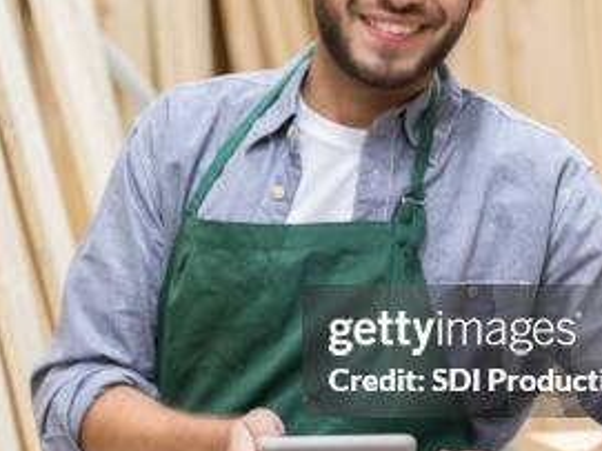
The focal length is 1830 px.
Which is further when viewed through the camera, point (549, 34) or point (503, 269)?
point (549, 34)

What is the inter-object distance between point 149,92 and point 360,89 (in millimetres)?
1273

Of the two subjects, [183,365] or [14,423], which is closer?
[183,365]

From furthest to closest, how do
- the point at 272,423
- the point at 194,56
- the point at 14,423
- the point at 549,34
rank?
1. the point at 549,34
2. the point at 194,56
3. the point at 14,423
4. the point at 272,423

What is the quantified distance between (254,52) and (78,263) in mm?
1614

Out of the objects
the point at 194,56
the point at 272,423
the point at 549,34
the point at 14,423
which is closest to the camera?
the point at 272,423

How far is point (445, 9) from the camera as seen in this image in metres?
2.04

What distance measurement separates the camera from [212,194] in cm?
205

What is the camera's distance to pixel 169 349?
204 centimetres

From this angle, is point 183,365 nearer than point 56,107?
Yes

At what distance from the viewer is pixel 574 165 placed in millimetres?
2089

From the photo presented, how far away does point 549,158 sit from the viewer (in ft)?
6.78

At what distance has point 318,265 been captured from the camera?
6.57 ft

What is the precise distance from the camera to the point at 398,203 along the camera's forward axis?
6.68ft

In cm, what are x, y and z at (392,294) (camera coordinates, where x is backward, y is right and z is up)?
(-200, 10, -7)

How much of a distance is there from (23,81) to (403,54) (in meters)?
0.90

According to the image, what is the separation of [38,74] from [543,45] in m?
1.55

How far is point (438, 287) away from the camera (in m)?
2.03

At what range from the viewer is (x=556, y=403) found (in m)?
2.13

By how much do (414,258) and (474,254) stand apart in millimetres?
72

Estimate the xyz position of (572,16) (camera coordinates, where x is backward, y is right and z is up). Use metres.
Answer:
(-4.29, 0.63, 0.48)

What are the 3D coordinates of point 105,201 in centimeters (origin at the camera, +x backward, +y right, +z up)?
(-208, -22, 3)

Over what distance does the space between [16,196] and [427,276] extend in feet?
3.08
